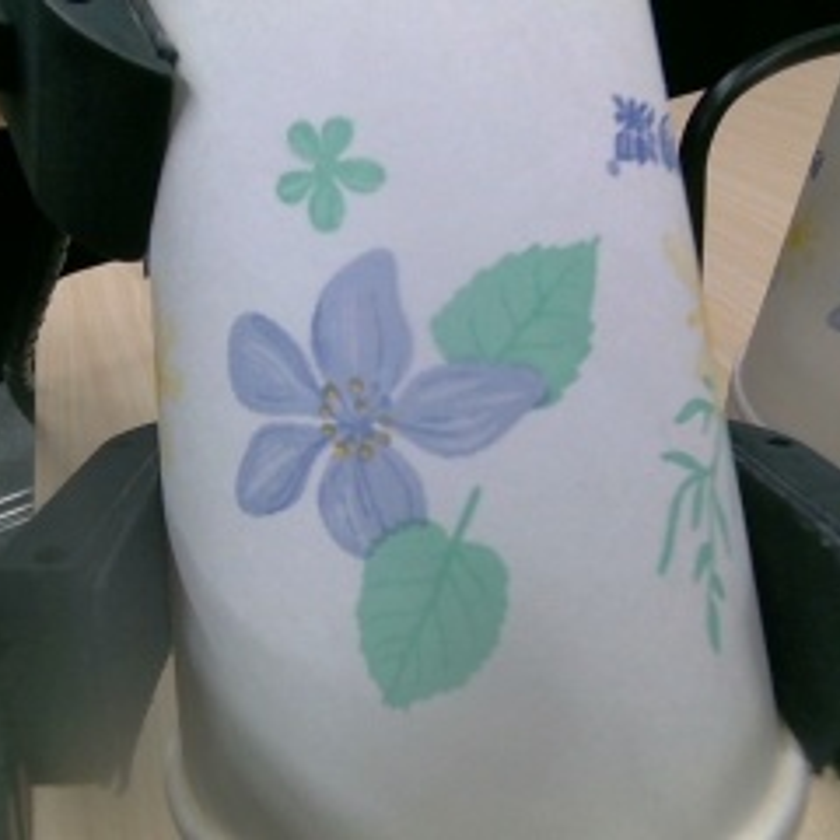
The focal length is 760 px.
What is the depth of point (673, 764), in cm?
5.5
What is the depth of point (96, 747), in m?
0.064
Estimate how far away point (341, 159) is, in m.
0.055
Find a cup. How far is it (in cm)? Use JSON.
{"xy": [474, 670], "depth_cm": 5.2}
